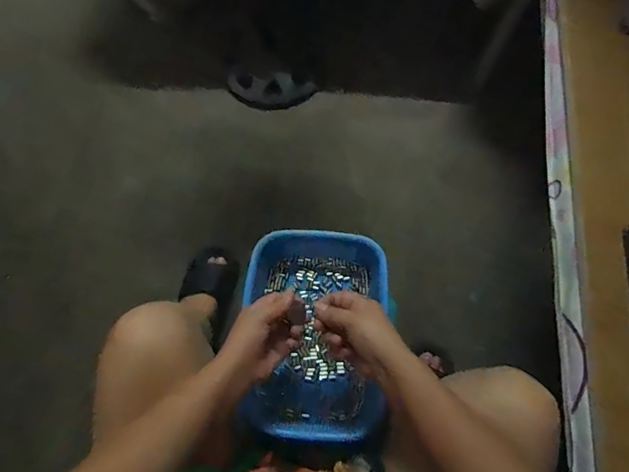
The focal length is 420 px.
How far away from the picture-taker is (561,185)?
2.028ft

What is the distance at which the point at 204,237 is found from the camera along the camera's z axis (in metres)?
0.94

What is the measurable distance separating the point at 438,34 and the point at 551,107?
444 millimetres

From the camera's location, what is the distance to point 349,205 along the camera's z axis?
104.1cm

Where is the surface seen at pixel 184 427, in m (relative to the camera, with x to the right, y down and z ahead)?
(-0.132, 0.194, 0.422)

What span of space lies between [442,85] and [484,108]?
127mm

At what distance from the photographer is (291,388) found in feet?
2.05

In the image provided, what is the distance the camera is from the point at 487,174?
951mm

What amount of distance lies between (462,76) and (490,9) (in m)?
0.14

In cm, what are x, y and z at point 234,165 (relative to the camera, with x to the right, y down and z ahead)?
(-18.5, -16.2, 96.2)

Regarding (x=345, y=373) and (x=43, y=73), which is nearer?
(x=345, y=373)

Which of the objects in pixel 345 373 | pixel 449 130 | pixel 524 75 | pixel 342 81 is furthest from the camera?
pixel 342 81

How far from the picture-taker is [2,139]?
1104 mm

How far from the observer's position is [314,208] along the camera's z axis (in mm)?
1037

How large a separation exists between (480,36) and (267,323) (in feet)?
2.73

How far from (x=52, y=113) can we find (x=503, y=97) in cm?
119.4

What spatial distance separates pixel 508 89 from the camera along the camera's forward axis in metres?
0.91

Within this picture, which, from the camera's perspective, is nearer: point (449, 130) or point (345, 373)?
point (345, 373)

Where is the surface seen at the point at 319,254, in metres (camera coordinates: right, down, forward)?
(0.008, 0.030, 0.689)

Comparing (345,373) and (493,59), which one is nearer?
(345,373)

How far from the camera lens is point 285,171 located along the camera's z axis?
39.90 inches

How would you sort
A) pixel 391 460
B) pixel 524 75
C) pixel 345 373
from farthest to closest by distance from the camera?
pixel 524 75 → pixel 345 373 → pixel 391 460

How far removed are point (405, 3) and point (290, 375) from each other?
0.90 meters
